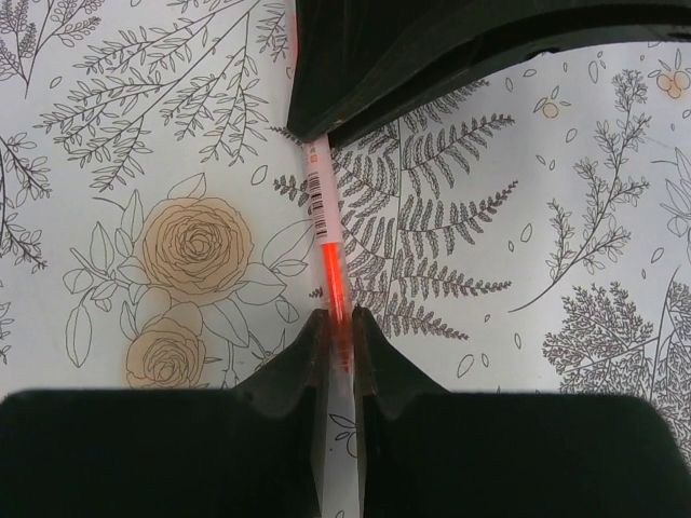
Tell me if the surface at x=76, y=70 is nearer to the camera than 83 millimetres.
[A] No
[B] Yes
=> A
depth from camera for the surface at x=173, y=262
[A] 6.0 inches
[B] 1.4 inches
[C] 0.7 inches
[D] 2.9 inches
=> A
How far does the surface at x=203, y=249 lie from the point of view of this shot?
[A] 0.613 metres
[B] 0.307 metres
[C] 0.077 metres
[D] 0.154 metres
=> D
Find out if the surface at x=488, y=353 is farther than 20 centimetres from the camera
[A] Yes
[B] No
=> B
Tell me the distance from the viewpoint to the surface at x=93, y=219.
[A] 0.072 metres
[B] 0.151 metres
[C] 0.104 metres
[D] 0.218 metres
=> B
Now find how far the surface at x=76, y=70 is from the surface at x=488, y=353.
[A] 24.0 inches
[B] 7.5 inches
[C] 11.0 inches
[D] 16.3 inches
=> B
